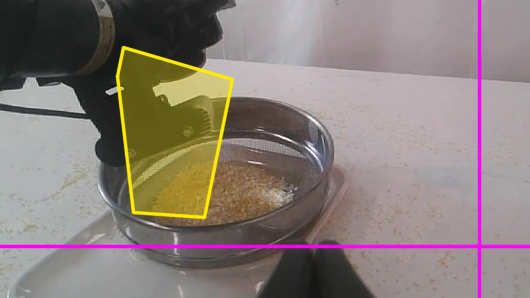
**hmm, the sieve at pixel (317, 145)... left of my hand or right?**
That's right.

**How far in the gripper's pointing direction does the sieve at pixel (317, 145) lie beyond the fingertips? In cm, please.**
32.8 centimeters forward.

